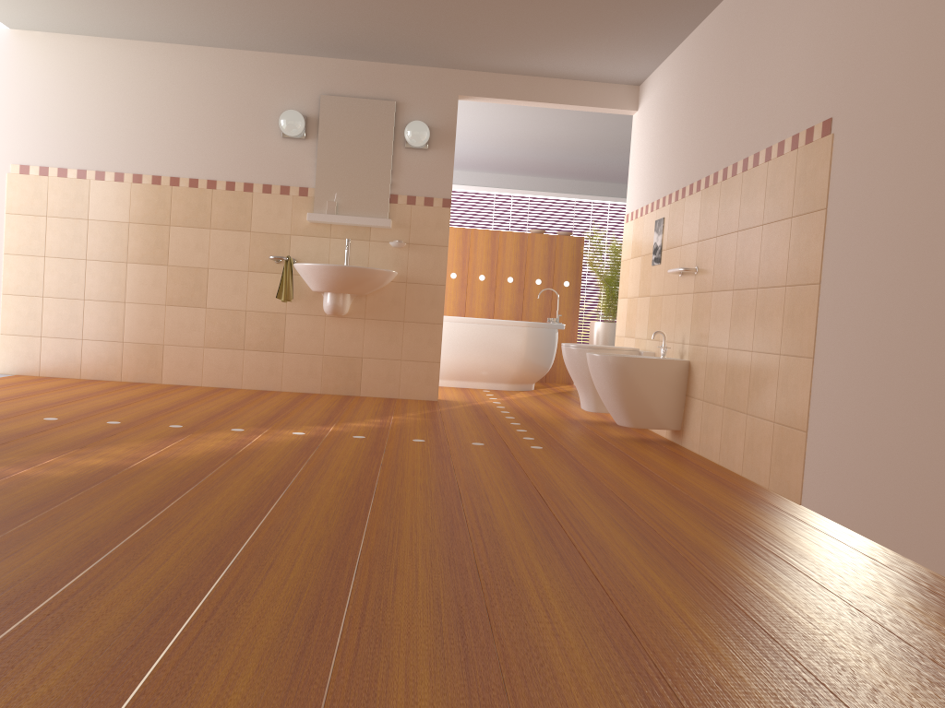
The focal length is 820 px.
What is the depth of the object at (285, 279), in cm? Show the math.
Endpoints: (291, 258), (281, 301)
True size ≈ 29.0 cm
Apparent size = √((291 - 281)² + (301 - 258)²) = 44 px
Distance = focal length × true size / apparent size = 820 × 29.0 / 44 = 540.5 cm
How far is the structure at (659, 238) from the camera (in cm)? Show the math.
Endpoints: (660, 218), (655, 265)
True size ≈ 28.7 cm
Apparent size = √((660 - 655)² + (265 - 218)²) = 47 px
Distance = focal length × true size / apparent size = 820 × 28.7 / 47 = 500.7 cm
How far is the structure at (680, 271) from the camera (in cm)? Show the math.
Endpoints: (667, 271), (698, 270)
True size ≈ 16.5 cm
Apparent size = √((698 - 667)² + (271 - 270)²) = 31 px
Distance = focal length × true size / apparent size = 820 × 16.5 / 31 = 436.5 cm
